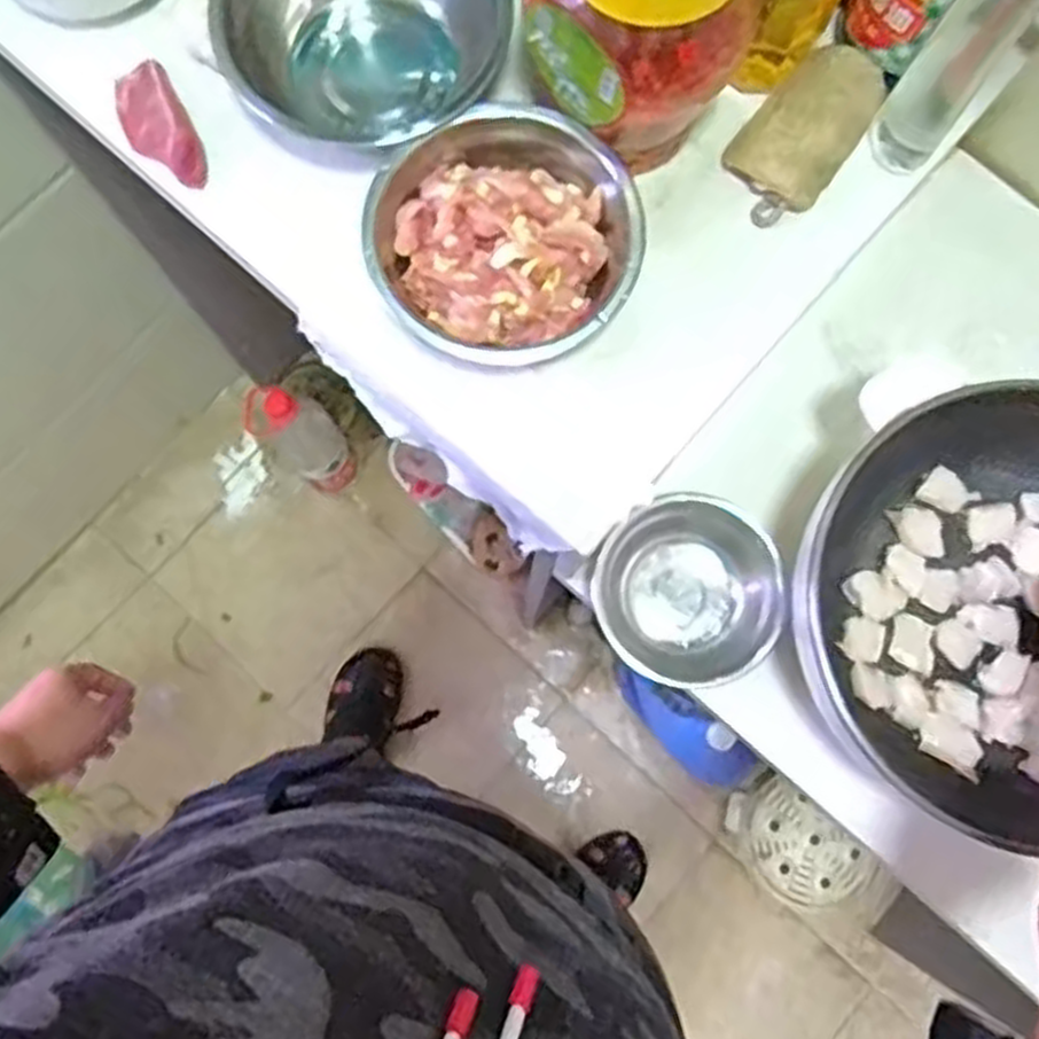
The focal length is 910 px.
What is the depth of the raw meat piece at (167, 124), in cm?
54.2
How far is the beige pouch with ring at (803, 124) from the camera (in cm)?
54.0
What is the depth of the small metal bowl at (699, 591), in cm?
63.1
